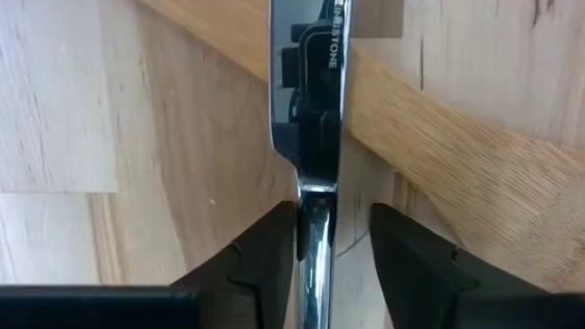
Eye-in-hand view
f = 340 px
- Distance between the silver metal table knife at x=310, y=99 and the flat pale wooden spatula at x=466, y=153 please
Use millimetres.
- 53 mm
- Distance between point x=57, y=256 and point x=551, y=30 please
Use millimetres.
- 181 mm
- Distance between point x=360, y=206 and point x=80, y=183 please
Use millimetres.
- 96 mm
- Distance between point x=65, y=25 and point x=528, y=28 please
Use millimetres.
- 140 mm
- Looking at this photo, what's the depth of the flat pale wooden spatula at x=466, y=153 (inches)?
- 4.0 in
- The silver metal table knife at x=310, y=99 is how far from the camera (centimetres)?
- 8.9 cm
